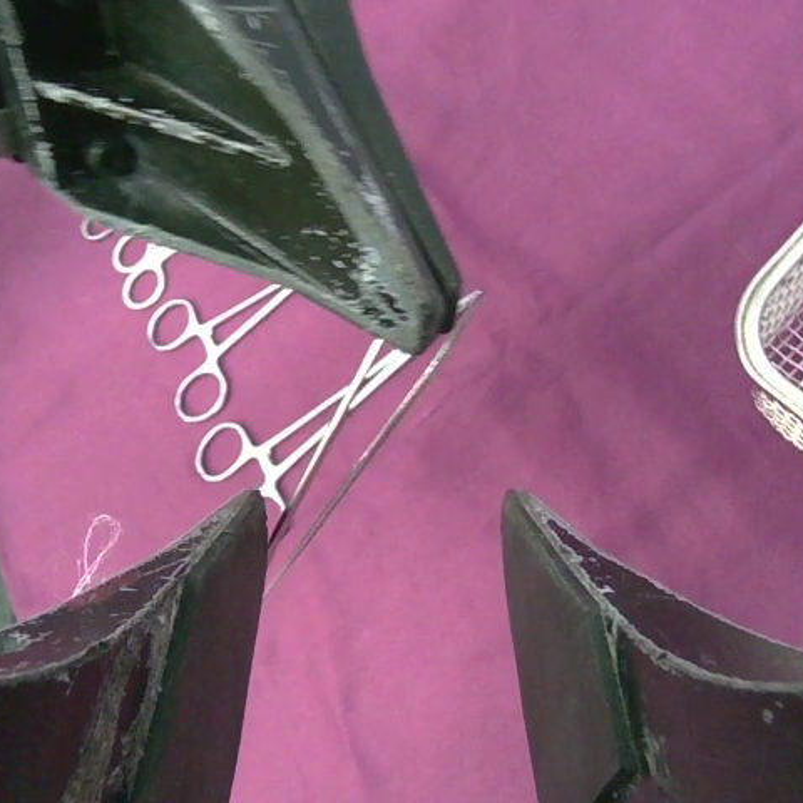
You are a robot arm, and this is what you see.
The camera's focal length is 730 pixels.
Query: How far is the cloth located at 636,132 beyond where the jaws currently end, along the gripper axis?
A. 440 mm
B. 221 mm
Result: B
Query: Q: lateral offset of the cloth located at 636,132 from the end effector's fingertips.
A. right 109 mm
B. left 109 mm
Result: A
